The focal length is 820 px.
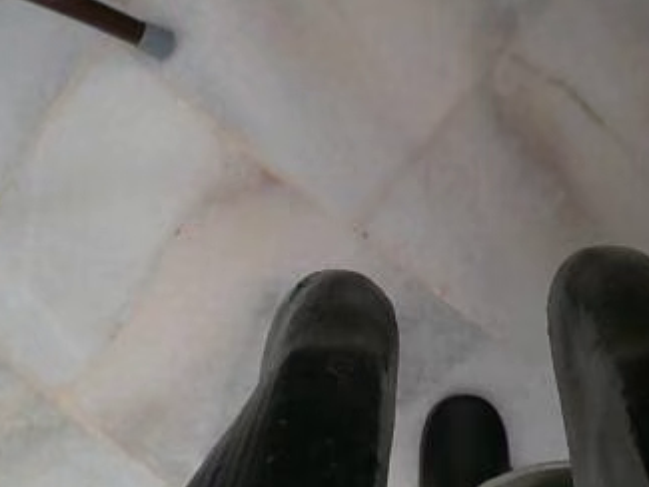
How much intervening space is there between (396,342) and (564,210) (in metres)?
0.60

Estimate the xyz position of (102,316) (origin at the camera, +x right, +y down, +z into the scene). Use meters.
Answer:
(-0.177, 0.060, 0.681)

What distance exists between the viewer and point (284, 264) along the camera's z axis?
2.204 feet

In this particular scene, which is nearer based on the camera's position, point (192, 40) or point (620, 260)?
point (620, 260)

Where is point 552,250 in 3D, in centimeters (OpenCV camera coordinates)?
(18.8, 0.6, 65.4)

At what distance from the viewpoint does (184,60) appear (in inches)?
27.65

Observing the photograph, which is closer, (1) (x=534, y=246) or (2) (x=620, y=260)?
(2) (x=620, y=260)

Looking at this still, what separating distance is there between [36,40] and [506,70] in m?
0.40

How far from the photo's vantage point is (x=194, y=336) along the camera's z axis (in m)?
0.67

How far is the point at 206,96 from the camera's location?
27.42 inches

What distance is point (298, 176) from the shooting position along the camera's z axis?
2.232 feet

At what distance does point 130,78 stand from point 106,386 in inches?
10.02

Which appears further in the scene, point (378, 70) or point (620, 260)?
point (378, 70)

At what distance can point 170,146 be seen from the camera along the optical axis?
2.277 ft

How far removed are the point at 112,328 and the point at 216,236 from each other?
111mm

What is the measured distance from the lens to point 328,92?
0.69m

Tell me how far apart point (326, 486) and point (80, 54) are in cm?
70.5

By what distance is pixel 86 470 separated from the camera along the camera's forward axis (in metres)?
0.67

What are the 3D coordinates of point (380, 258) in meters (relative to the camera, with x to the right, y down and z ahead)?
(0.047, 0.013, 0.665)

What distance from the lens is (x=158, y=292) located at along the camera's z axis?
67.9cm

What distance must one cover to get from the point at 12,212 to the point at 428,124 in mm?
349
